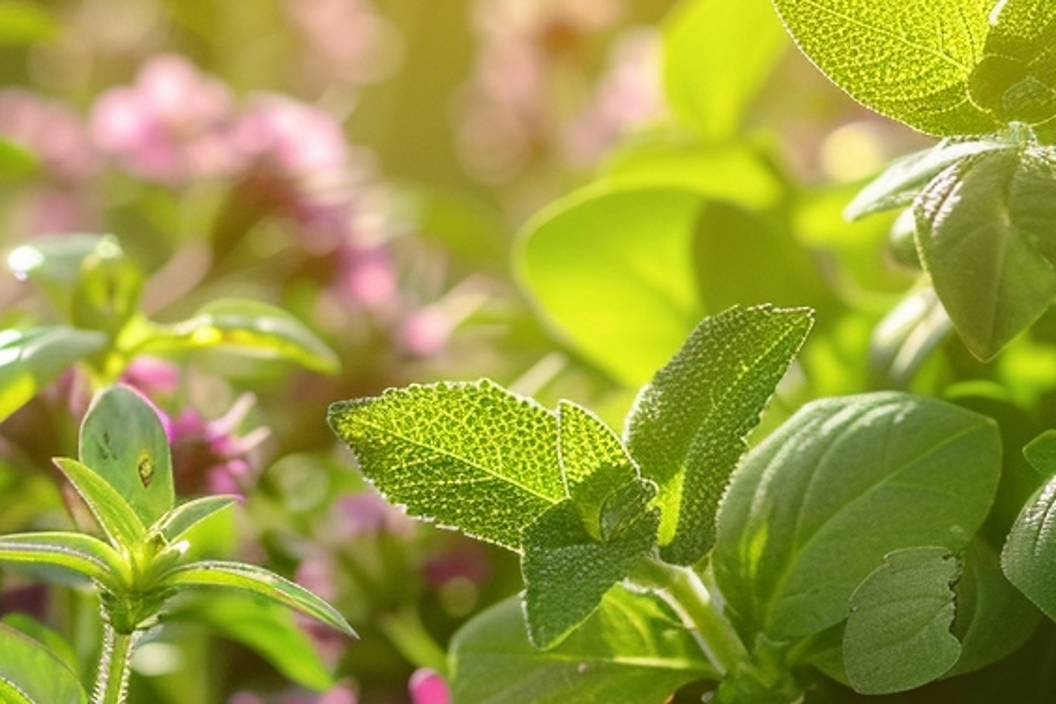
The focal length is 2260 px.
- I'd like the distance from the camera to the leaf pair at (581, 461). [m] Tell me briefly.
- 0.266 metres or so.
